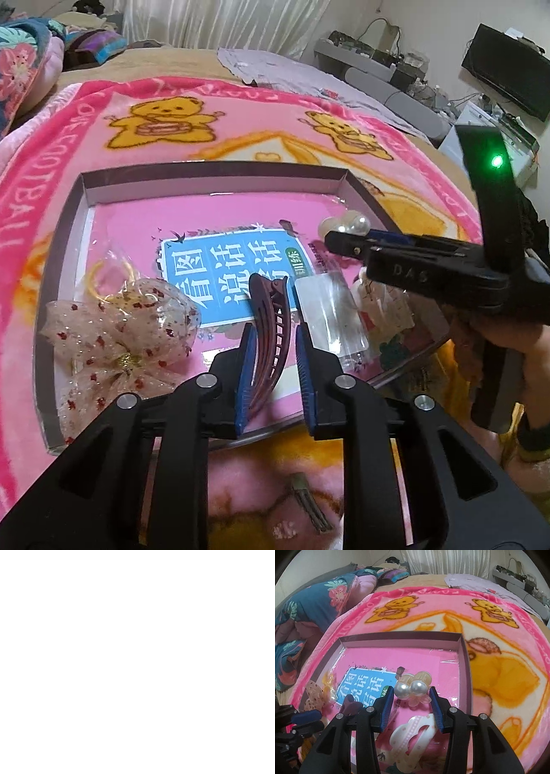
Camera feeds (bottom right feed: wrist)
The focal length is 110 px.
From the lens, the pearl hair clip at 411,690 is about 0.107 m away.
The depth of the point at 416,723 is 0.095 m.
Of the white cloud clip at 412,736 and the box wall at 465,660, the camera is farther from the box wall.
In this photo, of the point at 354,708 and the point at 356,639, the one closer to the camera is the point at 354,708.
